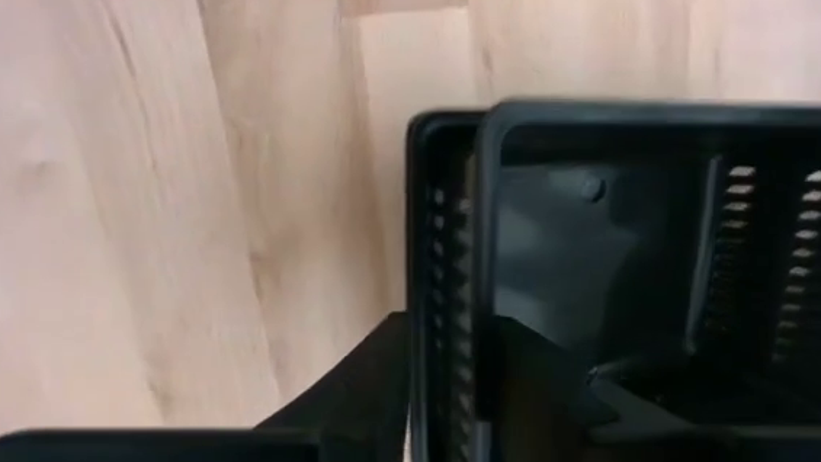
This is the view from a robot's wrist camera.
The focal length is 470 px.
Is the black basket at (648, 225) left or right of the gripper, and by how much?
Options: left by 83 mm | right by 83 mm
right by 83 mm
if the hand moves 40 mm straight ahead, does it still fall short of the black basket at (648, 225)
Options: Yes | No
Yes
